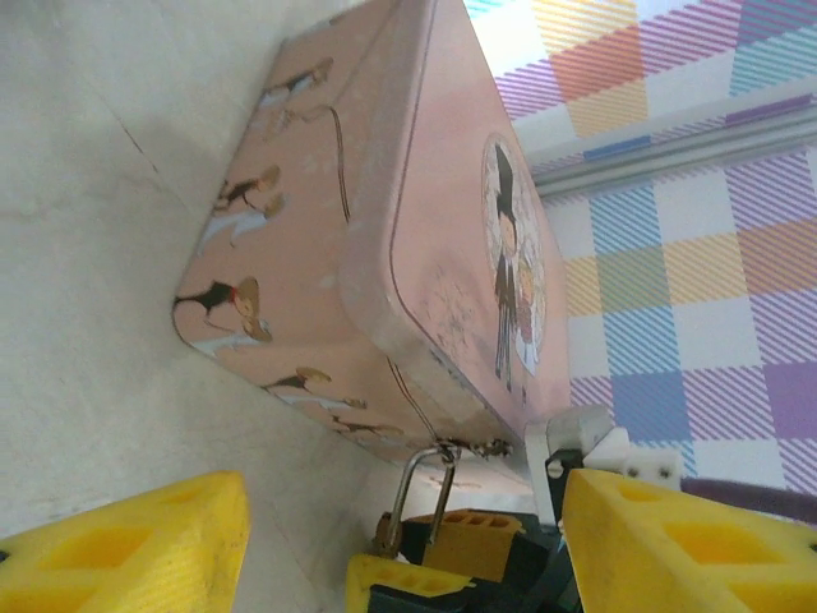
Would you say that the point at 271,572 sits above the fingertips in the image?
No
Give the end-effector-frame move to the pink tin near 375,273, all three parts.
Left by 7 mm, then up by 24 mm, then forward by 52 mm
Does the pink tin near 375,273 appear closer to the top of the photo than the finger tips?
Yes
